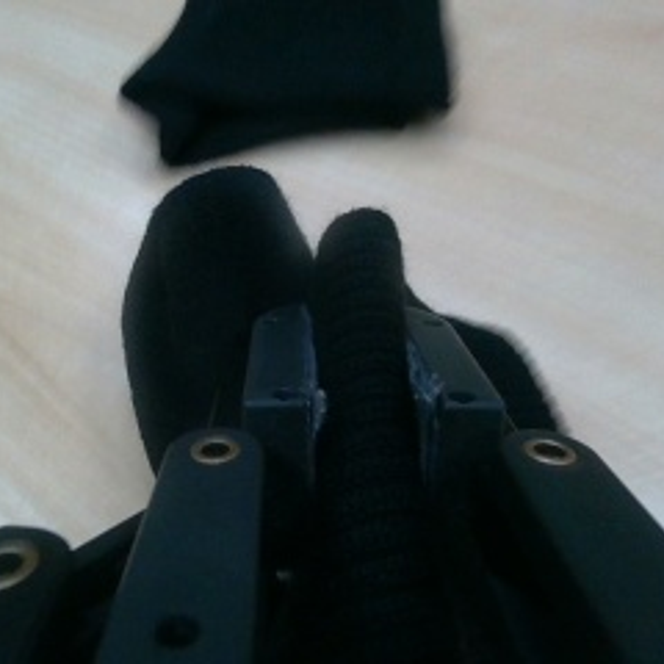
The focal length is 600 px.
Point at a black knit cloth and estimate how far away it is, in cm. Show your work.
Location: (269, 70)
Edge pixels: (123, 93), (442, 38)
Apparent size = sqrt((442 - 123)**2 + (93 - 38)**2) = 324 px
Physical size ~ 9.9 cm
Depth = focal length * physical size / apparent size = 600 * 9.9 / 324 = 18.3 cm
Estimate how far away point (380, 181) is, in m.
0.180
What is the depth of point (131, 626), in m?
0.048
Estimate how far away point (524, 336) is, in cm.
14.9
